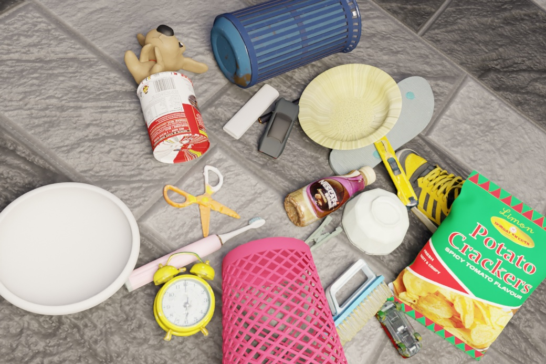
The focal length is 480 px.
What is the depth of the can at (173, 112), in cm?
76.0
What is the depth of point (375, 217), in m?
0.784
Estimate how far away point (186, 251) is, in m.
0.702
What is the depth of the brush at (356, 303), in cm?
73.3
